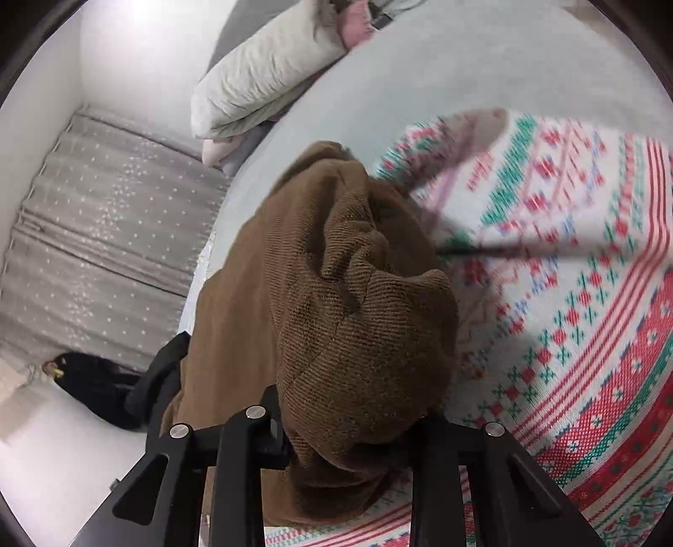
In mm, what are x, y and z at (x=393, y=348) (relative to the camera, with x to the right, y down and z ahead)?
(15, 15, 68)

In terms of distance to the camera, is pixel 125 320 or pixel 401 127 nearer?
pixel 401 127

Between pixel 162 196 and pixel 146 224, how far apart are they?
0.977ft

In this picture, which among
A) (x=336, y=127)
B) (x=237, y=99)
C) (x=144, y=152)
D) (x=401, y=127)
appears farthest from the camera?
(x=144, y=152)

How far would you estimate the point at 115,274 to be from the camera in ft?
5.353

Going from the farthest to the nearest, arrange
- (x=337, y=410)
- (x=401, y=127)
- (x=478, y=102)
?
(x=401, y=127) → (x=478, y=102) → (x=337, y=410)

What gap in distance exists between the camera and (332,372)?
0.069 meters

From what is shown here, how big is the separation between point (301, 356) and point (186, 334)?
790 millimetres

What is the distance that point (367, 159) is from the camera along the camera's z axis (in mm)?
320

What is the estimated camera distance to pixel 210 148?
3.648 ft

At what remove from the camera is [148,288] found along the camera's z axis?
6.016 ft

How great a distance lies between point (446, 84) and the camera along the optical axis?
24.0cm

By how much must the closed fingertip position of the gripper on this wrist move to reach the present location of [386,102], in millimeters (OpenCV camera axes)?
(77, -347, 204)

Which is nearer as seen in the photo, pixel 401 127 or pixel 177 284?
pixel 401 127

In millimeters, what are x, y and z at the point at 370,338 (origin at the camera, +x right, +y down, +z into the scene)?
(9, 12, 69)

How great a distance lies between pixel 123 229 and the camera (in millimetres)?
1653

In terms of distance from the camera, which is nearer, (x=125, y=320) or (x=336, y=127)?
(x=336, y=127)

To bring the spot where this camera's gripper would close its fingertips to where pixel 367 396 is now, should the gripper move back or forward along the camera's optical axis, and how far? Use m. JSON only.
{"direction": "back", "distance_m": 0.063}

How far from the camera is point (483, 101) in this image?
190 mm

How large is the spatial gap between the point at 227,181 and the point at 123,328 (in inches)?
66.93

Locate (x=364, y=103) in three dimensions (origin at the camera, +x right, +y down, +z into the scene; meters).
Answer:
(0.048, -0.356, 0.391)

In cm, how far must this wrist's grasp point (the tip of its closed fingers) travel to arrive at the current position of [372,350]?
6.5

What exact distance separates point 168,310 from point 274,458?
7.895ft

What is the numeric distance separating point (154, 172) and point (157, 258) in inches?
32.73

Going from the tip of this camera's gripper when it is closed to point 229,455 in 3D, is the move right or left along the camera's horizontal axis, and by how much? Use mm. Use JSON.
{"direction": "left", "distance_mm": 32}

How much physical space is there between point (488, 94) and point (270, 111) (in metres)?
1.026

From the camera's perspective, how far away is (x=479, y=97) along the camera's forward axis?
0.640 ft
